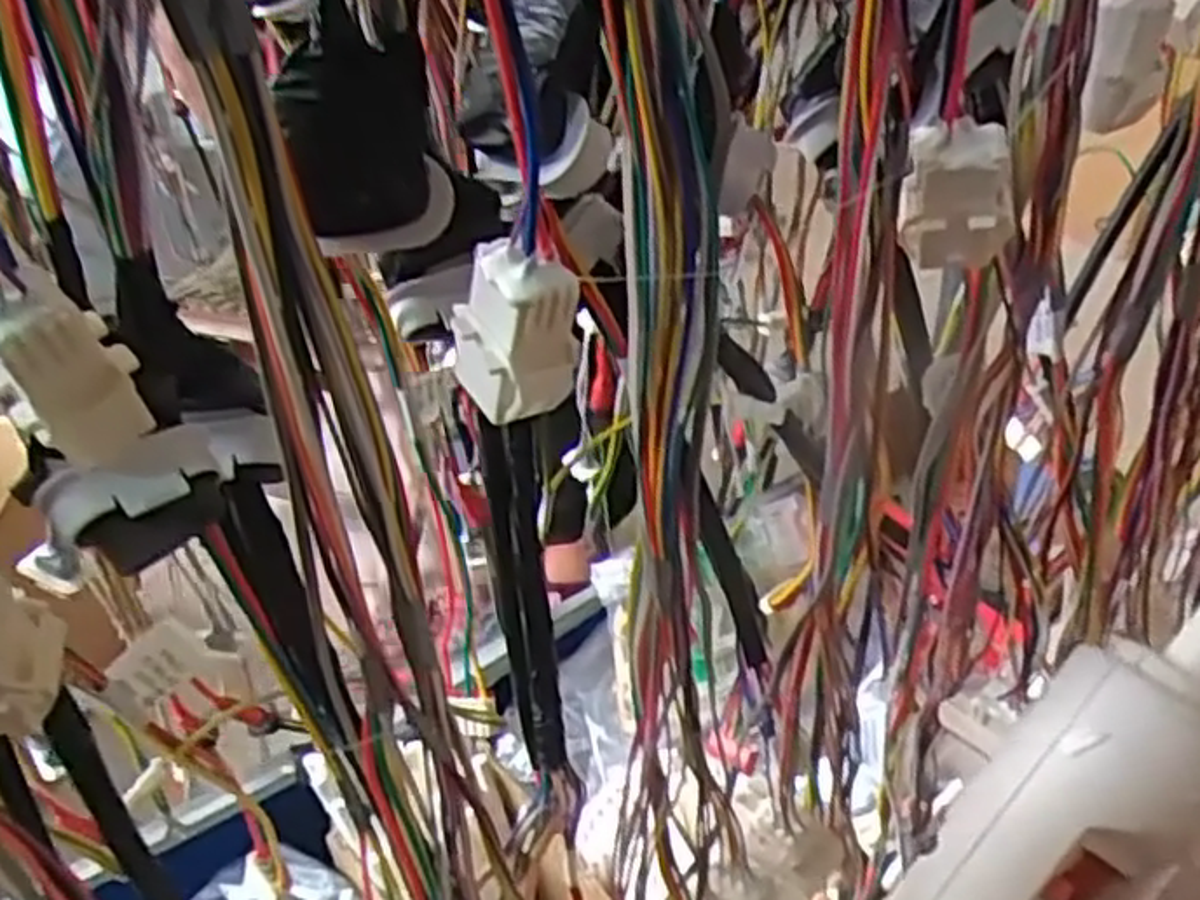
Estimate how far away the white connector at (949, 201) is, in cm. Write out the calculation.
Edge pixels: (967, 115), (967, 269)
Physical size ≈ 3.6 cm
Apparent size = 269 − 115 = 154 px
Focal length ≈ 1090 px
Depth = focal length × physical size / apparent size = 1090 × 3.6 / 154 = 25.5 cm
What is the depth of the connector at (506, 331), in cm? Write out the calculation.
Edge pixels: (510, 238), (510, 424)
Physical size ≈ 3.6 cm
Apparent size = 424 − 238 = 186 px
Depth = focal length × physical size / apparent size = 1090 × 3.6 / 186 = 21.1 cm
